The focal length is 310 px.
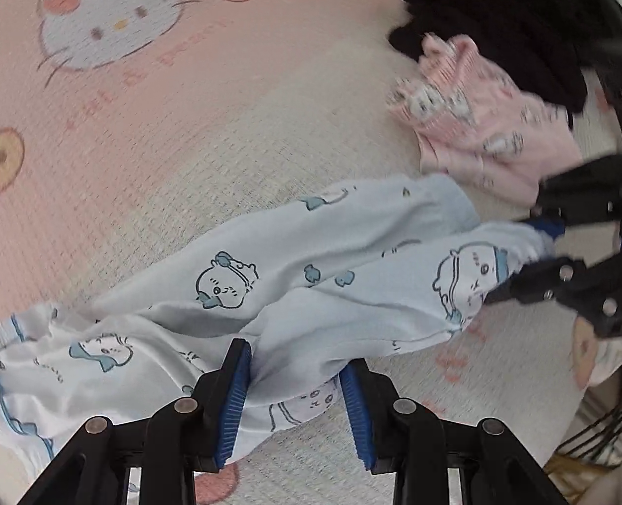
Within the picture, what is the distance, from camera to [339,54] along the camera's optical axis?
22.0 cm

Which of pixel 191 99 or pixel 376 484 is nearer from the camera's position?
pixel 376 484

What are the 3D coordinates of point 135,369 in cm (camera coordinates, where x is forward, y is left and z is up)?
(11.4, 7.9, -5.2)

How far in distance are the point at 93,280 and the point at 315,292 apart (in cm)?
12.3

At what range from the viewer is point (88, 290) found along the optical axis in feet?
0.440

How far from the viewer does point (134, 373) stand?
0.372ft

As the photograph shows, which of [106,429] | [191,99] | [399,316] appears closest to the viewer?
[106,429]

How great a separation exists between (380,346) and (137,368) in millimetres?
106

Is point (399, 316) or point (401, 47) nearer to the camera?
point (399, 316)

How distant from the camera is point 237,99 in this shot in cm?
19.0

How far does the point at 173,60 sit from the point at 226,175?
15.6cm

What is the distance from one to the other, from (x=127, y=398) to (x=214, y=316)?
0.059 m

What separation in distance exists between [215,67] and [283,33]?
7.7 cm

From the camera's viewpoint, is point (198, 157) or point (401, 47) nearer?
point (198, 157)

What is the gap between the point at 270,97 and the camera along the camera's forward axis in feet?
0.630

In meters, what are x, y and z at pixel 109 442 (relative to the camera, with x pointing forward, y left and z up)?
(0.056, 0.052, -0.050)

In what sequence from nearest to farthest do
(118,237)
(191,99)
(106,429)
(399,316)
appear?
(106,429)
(399,316)
(118,237)
(191,99)

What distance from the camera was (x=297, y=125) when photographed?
0.181m

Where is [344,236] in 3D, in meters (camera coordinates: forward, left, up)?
(0.144, -0.016, 0.008)

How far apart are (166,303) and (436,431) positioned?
12.2 centimetres

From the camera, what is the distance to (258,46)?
0.222 metres

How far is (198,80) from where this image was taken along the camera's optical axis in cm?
20.2

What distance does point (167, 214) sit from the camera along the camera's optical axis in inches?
5.92
